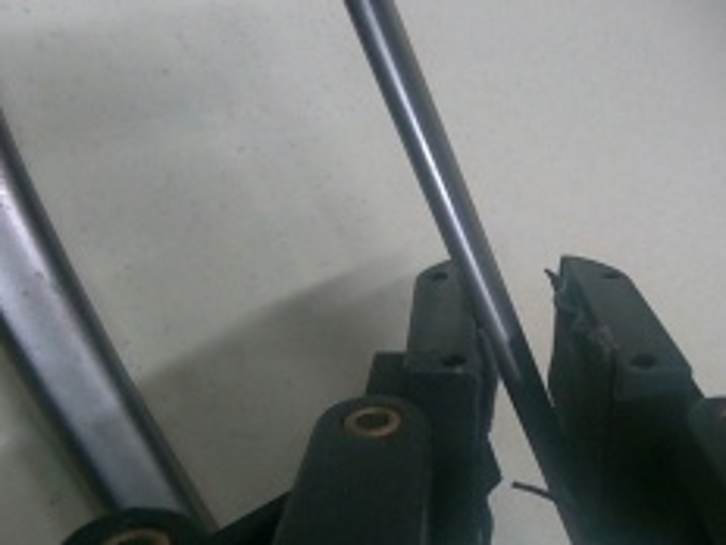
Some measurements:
What is the distance between the camera and the point at <179, 508>?
9.2 centimetres.
Find the depth of the point at <564, 4>.
17.7 centimetres.
For this image, determine the depth of the point at <693, 508>.
6.6 centimetres.
Estimate how far from the lens the point at <599, 502> is.
7.5 centimetres.
What is the direct line distance between the point at <693, 508> and the point at <546, 346>?
6.2 centimetres.
